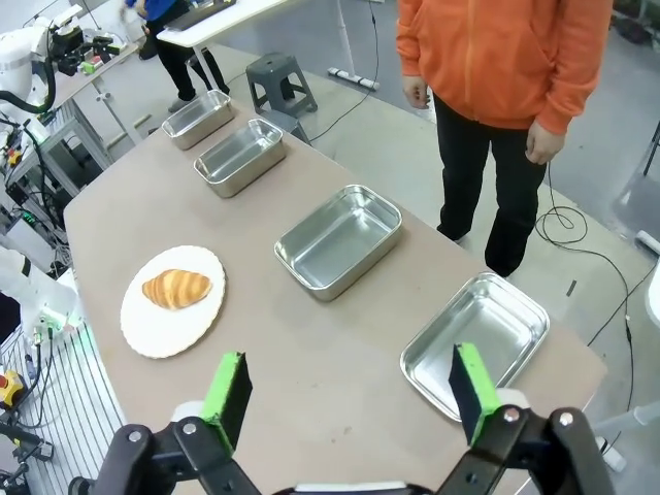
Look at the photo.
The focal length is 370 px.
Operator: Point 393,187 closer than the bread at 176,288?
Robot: no
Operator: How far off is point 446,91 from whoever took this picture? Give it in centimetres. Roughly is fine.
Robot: Somewhere near 81 cm.
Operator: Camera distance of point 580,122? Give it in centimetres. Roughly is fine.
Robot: Roughly 184 cm.
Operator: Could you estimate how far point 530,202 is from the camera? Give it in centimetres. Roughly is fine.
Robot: It's 104 cm away.
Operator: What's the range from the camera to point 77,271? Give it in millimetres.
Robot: Around 741 mm.
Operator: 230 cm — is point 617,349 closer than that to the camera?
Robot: yes
